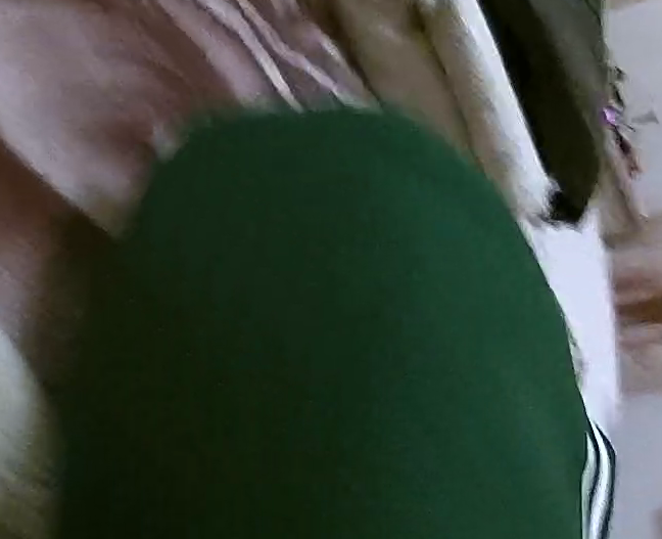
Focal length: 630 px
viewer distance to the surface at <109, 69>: 169 mm
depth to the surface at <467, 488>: 123 mm
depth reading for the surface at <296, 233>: 146 mm
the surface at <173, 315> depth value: 129 mm
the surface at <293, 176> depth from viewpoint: 160 mm
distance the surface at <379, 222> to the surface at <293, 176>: 24 mm
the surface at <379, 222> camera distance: 157 mm
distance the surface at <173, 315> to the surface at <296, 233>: 35 mm
